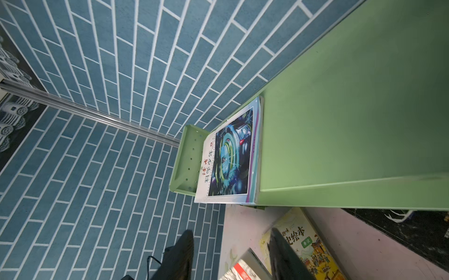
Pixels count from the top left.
Which way should the gripper move sideways to bump into the yellow history picture book at column 295, row 228, left or right, from the camera's view? Answer: right
Sorting the top book at column 228, row 180 and the yellow history picture book at column 295, row 228 by pixel row counted from the top, largest first, which ends up first in the list: the top book at column 228, row 180 or the yellow history picture book at column 295, row 228? Answer: the yellow history picture book
